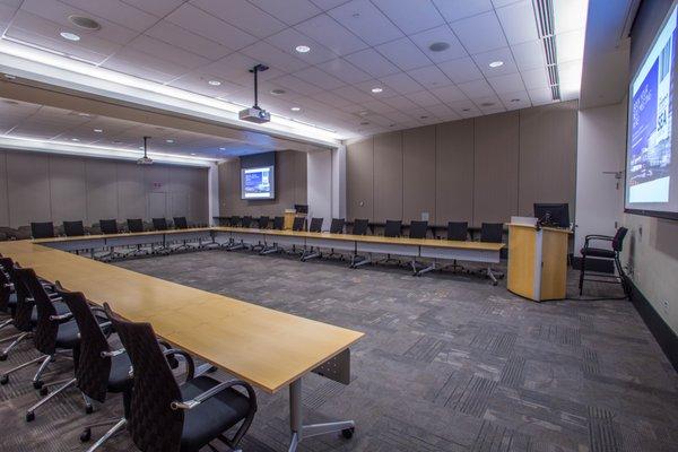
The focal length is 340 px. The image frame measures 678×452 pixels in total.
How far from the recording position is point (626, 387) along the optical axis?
8.24 ft

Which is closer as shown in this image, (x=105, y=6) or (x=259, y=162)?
(x=105, y=6)

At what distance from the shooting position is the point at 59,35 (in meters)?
3.95

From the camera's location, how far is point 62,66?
188 inches

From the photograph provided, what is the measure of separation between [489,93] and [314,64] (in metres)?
3.38

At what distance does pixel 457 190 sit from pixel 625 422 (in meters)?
6.83

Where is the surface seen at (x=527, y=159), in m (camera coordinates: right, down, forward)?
(4.14, -1.45, 7.49)

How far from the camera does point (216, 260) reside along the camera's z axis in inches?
324

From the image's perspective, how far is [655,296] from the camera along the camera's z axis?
3.49 meters

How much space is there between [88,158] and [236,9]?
35.9ft

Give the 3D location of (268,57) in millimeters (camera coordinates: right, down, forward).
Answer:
(-938, -2243, 4523)

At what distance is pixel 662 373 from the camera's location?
2688 millimetres

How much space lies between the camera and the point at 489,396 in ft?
7.96

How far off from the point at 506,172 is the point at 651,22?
501cm

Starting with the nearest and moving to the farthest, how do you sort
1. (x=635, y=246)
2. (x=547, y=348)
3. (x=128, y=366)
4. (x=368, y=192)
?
(x=128, y=366), (x=547, y=348), (x=635, y=246), (x=368, y=192)

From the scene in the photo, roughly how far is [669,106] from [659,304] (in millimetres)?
2106

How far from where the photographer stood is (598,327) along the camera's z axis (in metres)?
3.71

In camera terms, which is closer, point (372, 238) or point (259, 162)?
point (372, 238)

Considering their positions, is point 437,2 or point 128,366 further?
point 437,2

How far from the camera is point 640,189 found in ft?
10.5

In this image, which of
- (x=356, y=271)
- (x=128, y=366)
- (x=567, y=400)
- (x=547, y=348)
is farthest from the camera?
(x=356, y=271)

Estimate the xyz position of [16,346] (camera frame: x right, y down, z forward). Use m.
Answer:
(-3.18, 1.19, 3.36)

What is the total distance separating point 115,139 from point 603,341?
1133cm
